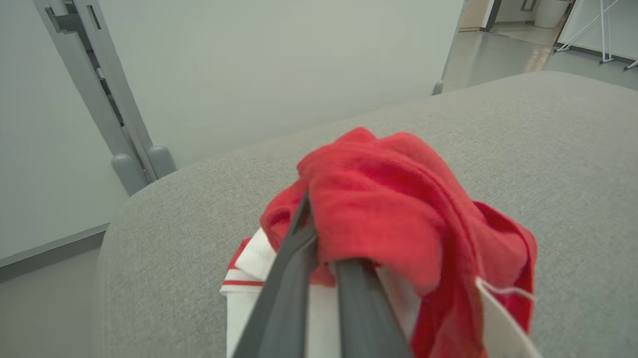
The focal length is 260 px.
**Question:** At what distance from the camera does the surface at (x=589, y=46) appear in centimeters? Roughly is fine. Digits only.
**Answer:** 263

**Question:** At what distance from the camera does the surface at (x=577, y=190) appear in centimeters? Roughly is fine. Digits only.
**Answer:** 25

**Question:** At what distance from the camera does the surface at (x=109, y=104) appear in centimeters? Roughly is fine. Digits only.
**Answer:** 46

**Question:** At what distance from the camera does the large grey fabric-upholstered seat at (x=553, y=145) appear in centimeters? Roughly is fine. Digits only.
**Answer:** 32

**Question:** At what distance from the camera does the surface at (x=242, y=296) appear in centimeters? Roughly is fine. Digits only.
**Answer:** 17

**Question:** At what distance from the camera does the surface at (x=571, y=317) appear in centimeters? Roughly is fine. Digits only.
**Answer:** 16

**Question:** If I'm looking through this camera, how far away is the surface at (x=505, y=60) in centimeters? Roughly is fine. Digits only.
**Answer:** 240

